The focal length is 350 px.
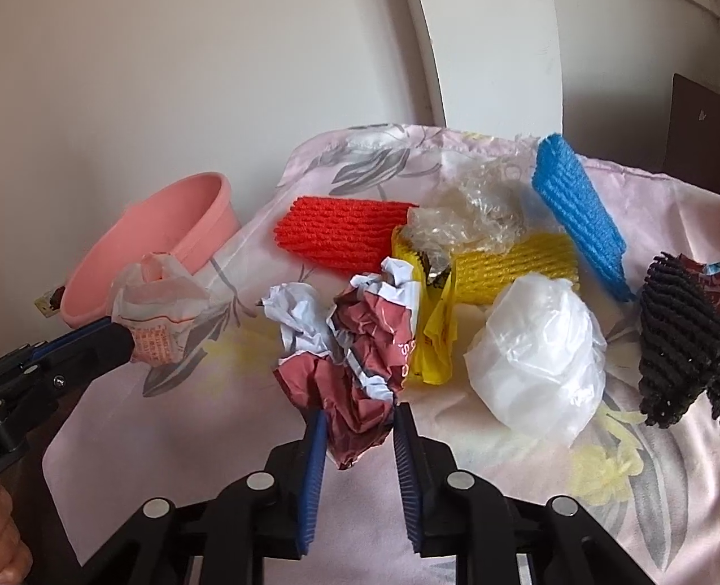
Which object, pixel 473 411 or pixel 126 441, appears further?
pixel 126 441

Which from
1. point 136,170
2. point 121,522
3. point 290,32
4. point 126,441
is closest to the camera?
point 121,522

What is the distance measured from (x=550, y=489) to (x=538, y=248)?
122 millimetres

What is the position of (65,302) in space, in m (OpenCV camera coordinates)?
(-0.307, 0.001, 0.266)

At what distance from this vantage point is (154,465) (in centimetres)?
15.5

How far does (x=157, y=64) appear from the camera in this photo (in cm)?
52.8

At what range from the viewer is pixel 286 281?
0.236m

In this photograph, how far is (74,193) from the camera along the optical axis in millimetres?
673

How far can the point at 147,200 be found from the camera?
379 millimetres

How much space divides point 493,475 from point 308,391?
8.3cm

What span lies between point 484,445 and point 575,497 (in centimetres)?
4.8

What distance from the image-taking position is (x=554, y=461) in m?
0.116

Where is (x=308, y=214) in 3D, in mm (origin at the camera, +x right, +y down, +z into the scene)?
(-37, -56, 244)

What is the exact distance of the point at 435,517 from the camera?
66mm

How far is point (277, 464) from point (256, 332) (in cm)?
13.3

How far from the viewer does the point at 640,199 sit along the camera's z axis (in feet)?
0.656

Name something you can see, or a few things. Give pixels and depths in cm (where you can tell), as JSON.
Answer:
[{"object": "crumpled red-and-white paper", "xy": [352, 361], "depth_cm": 12.6}, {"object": "worktop", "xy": [640, 519]}]

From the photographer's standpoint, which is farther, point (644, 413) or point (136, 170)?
point (136, 170)
